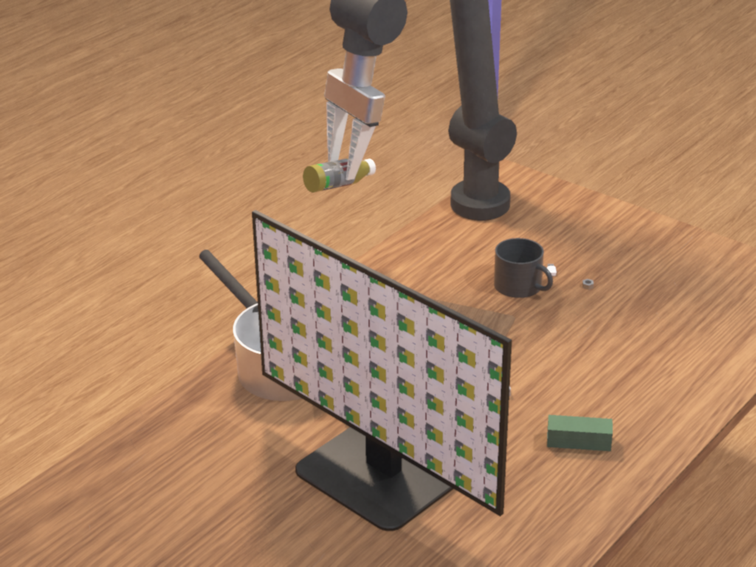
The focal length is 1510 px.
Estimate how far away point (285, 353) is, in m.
2.406
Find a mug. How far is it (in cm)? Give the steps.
Pixel: (520, 268)
Edges: (495, 267), (545, 267)
Apparent size = 545 - 495 = 50 px
True size ≈ 9.4 cm
Distance = focal length · true size / apparent size = 1510 · 9.4 / 50 = 283.9 cm
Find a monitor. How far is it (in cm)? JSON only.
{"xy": [382, 380], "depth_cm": 225.3}
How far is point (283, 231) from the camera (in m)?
2.273
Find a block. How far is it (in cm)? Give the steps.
Pixel: (579, 433)
Edges: (547, 430), (612, 435)
Apparent size = √((612 - 547)² + (435 - 430)²) = 65 px
True size ≈ 10.3 cm
Distance = focal length · true size / apparent size = 1510 · 10.3 / 65 = 239.3 cm
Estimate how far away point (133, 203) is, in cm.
435.0
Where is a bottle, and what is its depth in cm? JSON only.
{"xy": [334, 174], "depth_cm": 272.2}
